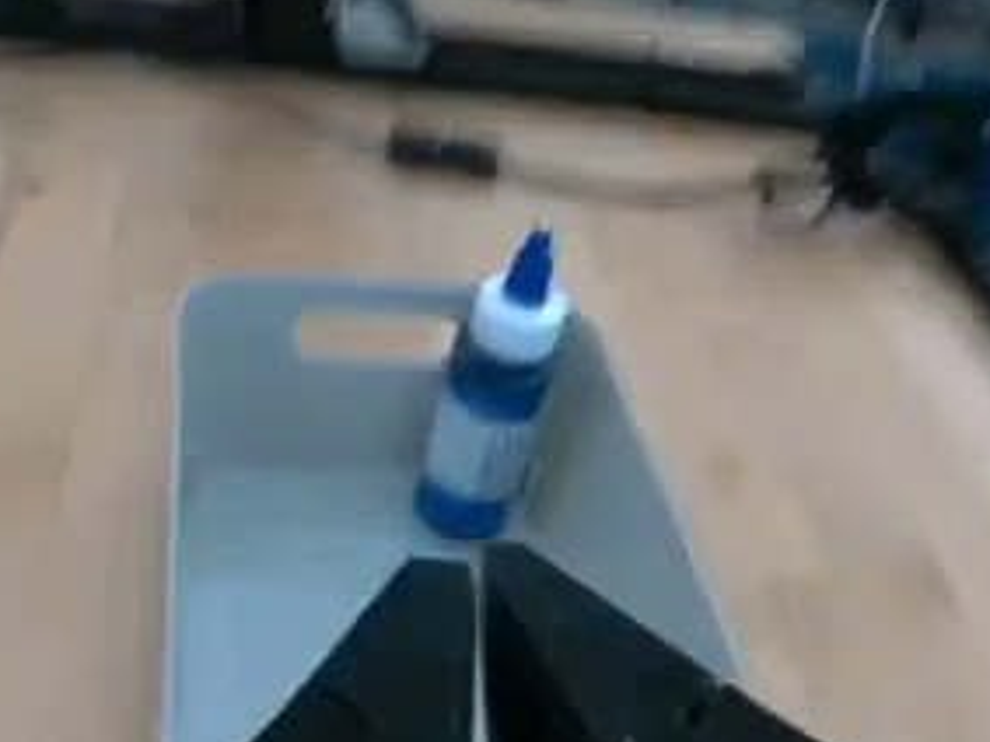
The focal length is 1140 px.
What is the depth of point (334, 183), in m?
0.583
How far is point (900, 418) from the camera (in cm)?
49.9
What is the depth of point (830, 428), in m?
0.484
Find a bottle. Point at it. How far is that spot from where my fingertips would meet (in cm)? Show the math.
Where the fingertips would meet: pixel (474, 585), depth ≈ 10.9 cm
Bottle: pixel (508, 337), depth ≈ 34.3 cm
Forward = object depth - fingertip depth = 34.3 - 10.9 = 23.4 cm
Right of the fingertips ≈ 3.3 cm
Down from the fingertips ≈ -3.5 cm
Straight-line distance = √(forward² + right² + down²) = √(23.4² + 3.3² + (-3.5)²) = 23.9 cm
